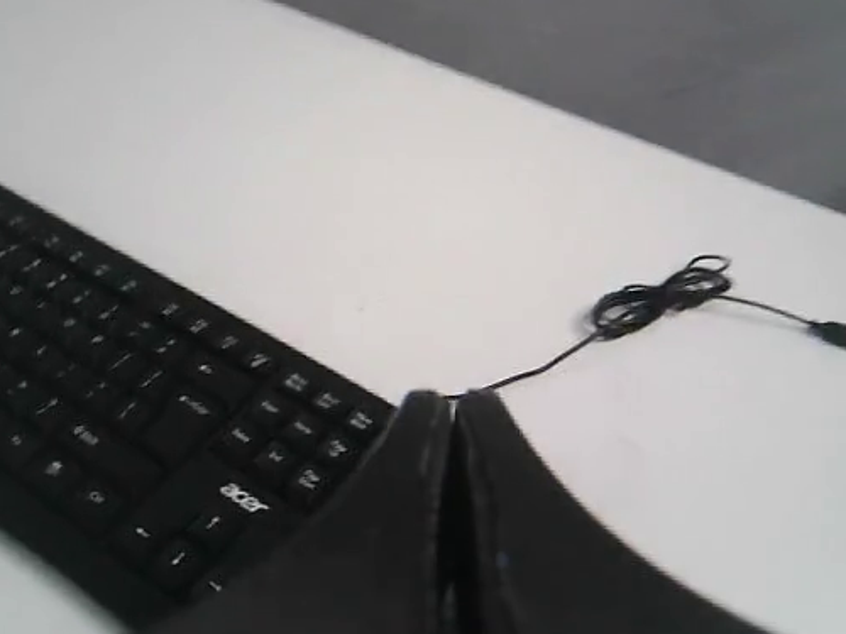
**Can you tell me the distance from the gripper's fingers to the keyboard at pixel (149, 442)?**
~28.2 cm

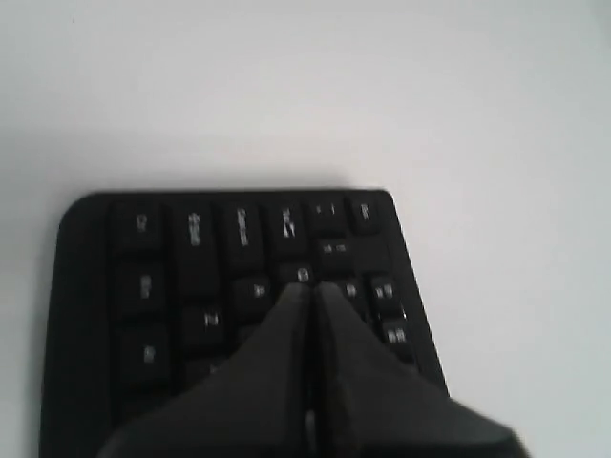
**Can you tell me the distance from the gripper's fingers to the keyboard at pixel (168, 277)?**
~7.0 cm

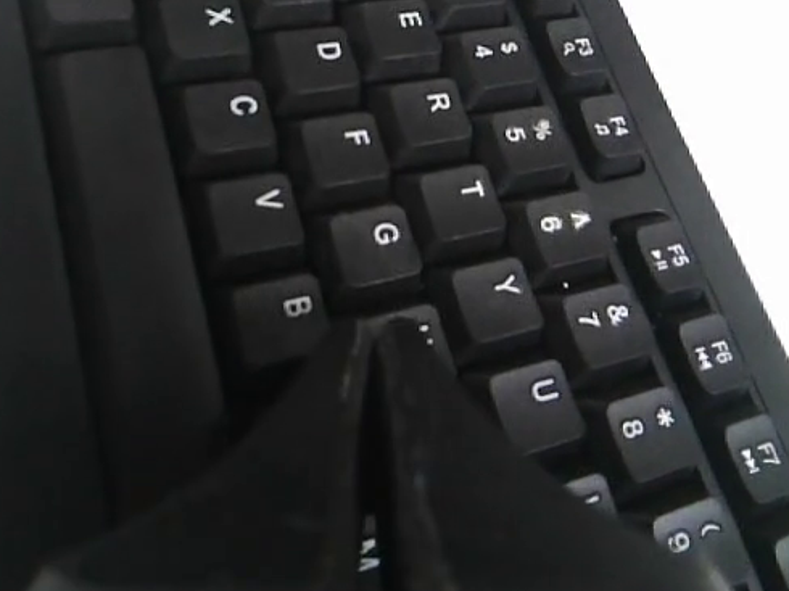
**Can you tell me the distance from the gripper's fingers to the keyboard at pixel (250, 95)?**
~6.0 cm

